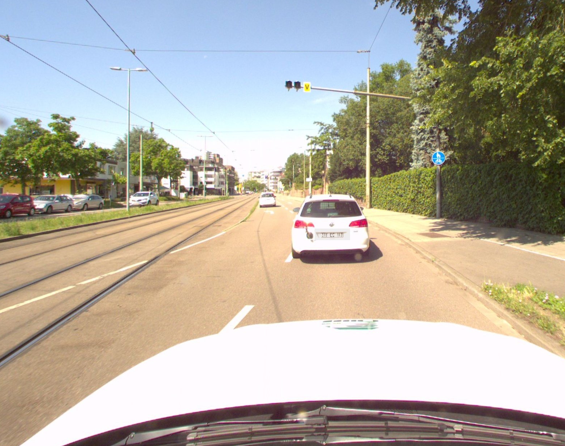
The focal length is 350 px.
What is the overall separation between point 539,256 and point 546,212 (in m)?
4.09

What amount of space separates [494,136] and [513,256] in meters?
2.92

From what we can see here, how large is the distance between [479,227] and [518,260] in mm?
5017

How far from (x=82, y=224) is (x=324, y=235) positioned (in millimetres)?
14088

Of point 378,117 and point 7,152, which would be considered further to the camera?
point 7,152

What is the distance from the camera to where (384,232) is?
37.4ft

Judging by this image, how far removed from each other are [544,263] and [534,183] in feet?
17.3

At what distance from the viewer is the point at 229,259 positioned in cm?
835

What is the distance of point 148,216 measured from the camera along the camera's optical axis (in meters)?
24.4

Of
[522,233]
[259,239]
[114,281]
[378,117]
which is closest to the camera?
[114,281]

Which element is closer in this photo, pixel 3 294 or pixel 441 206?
pixel 3 294

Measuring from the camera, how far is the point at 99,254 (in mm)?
9600

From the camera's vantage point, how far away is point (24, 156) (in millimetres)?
35783

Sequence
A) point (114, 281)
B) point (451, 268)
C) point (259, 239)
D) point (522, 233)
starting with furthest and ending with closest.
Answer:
1. point (259, 239)
2. point (522, 233)
3. point (114, 281)
4. point (451, 268)

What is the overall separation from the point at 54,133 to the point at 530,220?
4491cm

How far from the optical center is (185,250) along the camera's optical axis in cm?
989

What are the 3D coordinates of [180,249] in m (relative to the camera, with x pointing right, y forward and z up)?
(-2.60, 10.23, -0.65)

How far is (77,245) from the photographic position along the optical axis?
11.5 metres

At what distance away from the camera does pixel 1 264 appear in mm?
8696

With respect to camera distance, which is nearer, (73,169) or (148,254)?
(148,254)

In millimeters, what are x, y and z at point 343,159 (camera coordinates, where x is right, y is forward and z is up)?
(7429, 40064, 7364)

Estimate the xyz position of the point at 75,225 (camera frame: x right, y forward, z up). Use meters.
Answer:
(-8.59, 17.01, 0.04)

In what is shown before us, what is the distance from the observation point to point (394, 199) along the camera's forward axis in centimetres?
2118
